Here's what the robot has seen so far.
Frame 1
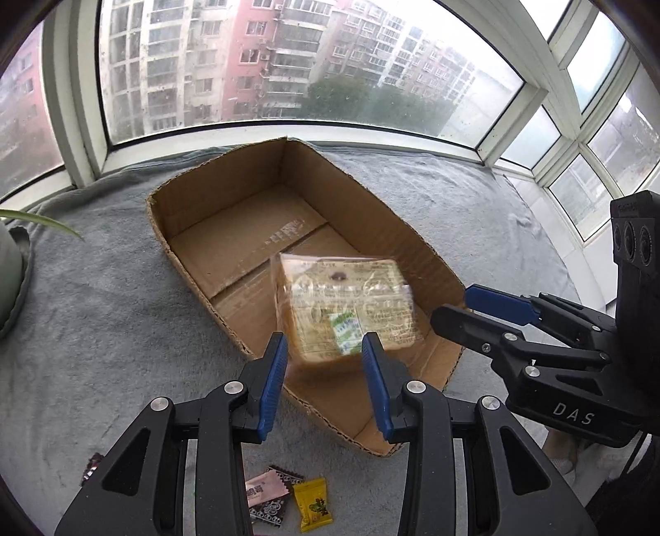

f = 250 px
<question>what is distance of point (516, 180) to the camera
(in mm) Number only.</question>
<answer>686</answer>
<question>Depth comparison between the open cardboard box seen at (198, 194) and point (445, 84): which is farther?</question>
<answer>point (445, 84)</answer>
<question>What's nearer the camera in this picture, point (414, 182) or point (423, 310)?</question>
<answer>point (423, 310)</answer>
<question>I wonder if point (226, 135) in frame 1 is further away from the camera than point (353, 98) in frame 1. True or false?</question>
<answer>False.</answer>
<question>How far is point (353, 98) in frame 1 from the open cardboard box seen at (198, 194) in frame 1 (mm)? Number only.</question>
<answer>294</answer>
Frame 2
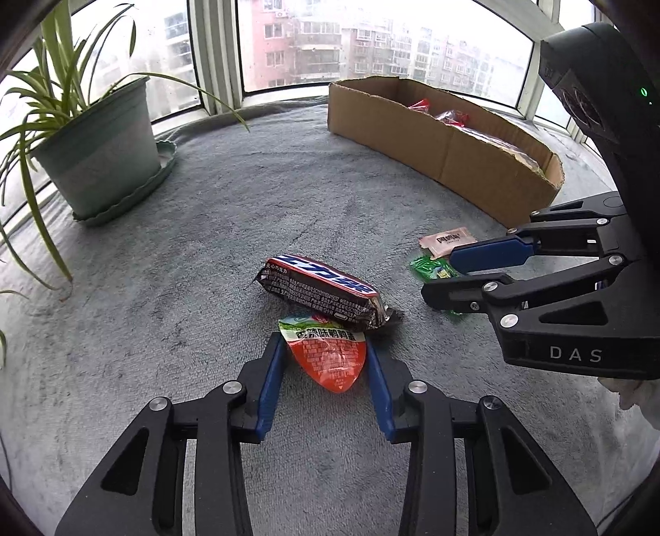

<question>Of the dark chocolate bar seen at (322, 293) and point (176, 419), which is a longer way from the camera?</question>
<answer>dark chocolate bar seen at (322, 293)</answer>
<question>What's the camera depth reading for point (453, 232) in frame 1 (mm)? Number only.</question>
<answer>348</answer>
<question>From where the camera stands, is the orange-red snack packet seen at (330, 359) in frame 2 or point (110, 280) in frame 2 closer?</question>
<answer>orange-red snack packet seen at (330, 359) in frame 2</answer>
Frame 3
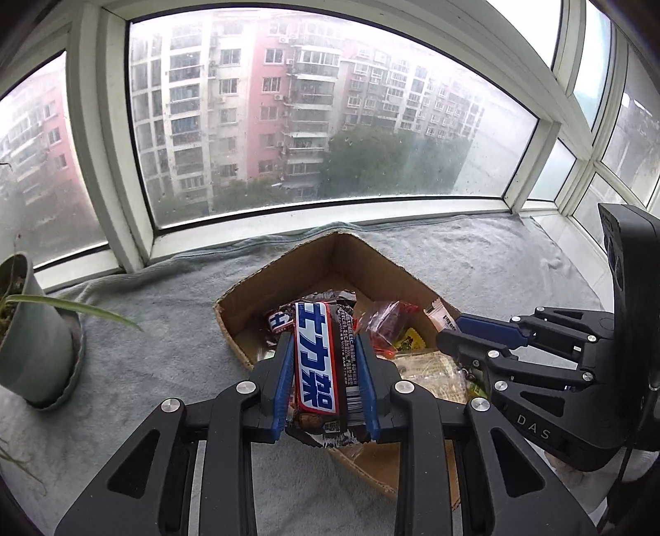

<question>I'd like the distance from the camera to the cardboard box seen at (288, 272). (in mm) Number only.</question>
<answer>255</answer>
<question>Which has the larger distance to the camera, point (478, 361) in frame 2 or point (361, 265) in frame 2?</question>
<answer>point (361, 265) in frame 2</answer>
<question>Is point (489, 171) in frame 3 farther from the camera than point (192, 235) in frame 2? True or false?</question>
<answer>True.</answer>
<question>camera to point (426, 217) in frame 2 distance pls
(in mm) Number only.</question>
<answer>183</answer>
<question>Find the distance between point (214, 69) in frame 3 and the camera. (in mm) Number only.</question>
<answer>182</answer>
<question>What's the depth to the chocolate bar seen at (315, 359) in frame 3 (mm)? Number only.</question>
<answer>103</answer>
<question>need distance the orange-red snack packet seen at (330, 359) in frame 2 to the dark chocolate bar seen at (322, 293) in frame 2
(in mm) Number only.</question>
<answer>30</answer>
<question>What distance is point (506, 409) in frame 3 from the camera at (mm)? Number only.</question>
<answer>80</answer>
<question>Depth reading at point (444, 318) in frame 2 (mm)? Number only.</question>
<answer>134</answer>
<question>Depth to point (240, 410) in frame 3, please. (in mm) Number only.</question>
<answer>66</answer>
